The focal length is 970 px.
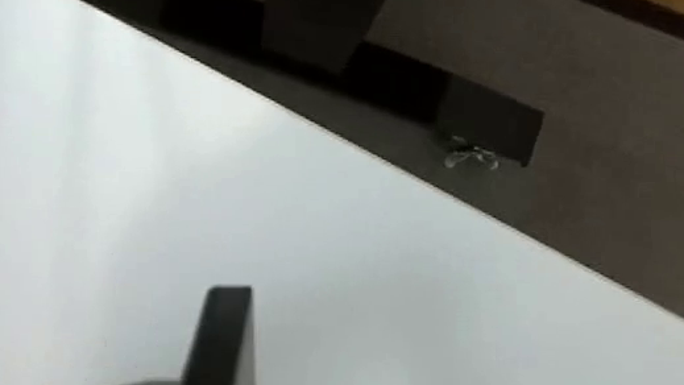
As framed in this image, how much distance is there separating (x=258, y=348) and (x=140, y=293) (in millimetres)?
69

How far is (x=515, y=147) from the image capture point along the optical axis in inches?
48.54

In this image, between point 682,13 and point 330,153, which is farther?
point 682,13

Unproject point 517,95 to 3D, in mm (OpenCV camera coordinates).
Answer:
(239, -132, 1324)

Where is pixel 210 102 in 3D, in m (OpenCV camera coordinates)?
(-0.071, -0.048, 0.520)

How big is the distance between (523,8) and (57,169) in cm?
94.6

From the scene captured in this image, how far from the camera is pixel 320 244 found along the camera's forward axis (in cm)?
52.1

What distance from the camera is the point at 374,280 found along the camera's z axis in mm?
523

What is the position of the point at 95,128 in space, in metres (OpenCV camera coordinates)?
(-0.131, -0.034, 0.511)

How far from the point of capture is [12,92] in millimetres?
507

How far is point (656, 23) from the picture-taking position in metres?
0.64

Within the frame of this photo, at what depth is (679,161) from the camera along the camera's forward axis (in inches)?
52.85

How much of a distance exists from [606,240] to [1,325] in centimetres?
98.4

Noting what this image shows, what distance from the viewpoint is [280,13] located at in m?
0.95

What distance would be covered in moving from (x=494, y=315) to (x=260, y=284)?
0.13 m

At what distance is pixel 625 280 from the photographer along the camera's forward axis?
1321 mm

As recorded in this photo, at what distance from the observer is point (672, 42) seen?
1.35m

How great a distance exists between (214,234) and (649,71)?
0.99m

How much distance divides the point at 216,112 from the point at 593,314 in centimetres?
23.5
